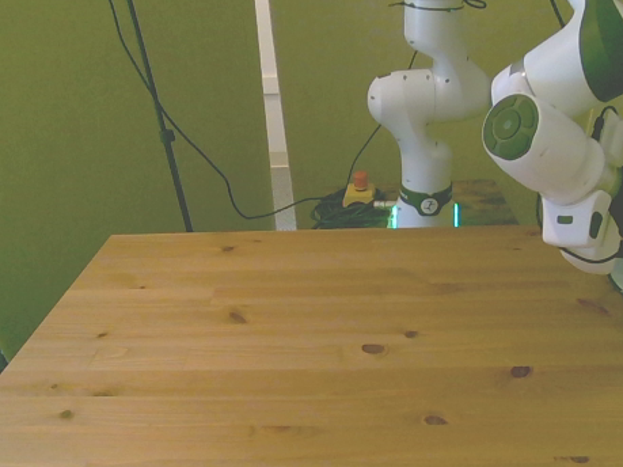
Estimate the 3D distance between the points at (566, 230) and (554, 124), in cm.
14.9
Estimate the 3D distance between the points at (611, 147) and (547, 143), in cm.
16.4
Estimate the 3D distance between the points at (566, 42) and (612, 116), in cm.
15.5
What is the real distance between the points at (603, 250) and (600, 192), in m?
0.090
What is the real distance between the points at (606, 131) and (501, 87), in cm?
16.2
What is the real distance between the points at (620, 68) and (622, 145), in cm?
15.3
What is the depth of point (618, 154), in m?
0.672
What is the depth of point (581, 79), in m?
0.574
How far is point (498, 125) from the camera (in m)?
0.577
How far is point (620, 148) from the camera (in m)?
0.679
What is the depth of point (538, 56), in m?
0.602
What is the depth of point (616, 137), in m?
0.666
